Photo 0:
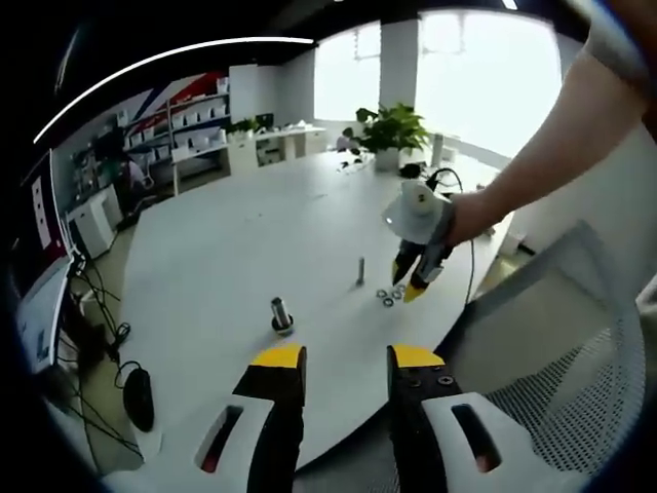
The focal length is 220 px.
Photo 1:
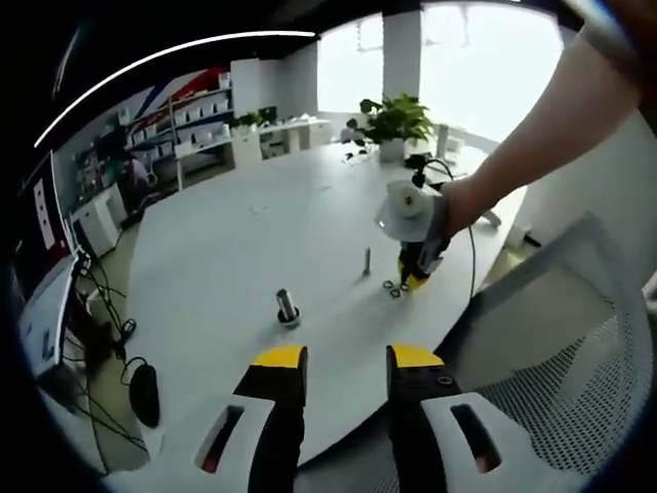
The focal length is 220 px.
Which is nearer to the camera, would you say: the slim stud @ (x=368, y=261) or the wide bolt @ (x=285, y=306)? the wide bolt
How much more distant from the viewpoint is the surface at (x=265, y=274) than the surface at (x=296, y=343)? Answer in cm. 10.9 cm
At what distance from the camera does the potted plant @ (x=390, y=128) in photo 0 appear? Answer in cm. 86.4 cm
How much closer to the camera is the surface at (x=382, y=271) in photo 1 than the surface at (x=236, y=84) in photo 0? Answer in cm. 301.3 cm
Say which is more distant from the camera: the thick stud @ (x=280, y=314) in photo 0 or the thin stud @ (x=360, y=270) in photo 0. the thin stud
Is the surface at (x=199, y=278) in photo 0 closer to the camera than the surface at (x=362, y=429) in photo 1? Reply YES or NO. NO
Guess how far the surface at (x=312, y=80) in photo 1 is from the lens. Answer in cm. 328.7 cm
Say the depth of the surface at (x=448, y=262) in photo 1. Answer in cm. 42.3 cm
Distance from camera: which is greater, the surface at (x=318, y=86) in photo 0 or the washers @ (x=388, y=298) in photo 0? the surface at (x=318, y=86) in photo 0
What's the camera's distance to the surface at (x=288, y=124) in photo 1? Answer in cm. 286.1 cm
